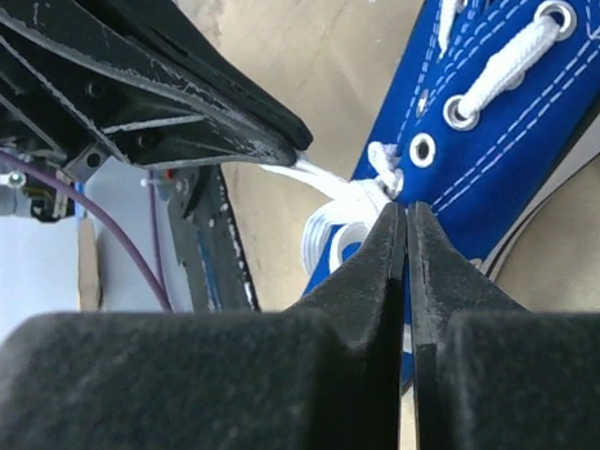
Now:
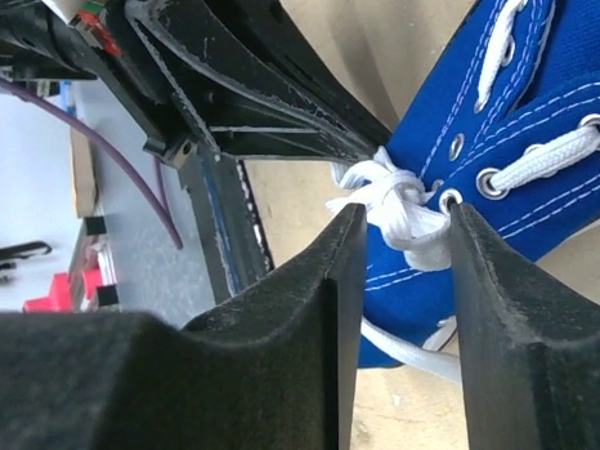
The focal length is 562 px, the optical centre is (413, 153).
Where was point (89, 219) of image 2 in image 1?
hidden
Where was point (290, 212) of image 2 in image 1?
[277, 259]
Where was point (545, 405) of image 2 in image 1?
on the gripper
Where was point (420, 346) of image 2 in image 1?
hidden
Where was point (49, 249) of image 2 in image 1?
hidden
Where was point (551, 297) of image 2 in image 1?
on the gripper
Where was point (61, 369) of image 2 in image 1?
on the gripper
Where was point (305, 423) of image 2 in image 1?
on the gripper
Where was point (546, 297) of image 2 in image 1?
on the gripper
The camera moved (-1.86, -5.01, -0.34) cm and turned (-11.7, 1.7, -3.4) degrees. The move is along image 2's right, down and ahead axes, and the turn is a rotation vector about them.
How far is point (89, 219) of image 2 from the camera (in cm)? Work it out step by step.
Match in image 1: hidden, so can't triangulate
Estimated depth ≈ 84.2 cm
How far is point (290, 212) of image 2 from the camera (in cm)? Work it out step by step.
Match in image 1: (277, 259)
Lens distortion: small
With the camera's turn undone = (277, 259) rotated by (11.7, -1.7, 3.4) degrees = (259, 135)
Disparity in y = 135 - 212 = -77 px
Pixels from centre = 135 - 153 = -18 px
Depth = (focal length * move down - pixels from centre * move ahead) / disparity = (562 * (-5.01) - (-18) * (-0.34)) / (-77) = (-2815.62 - 6.12) / (-77) = -2821.74 / (-77) = 36.6 cm
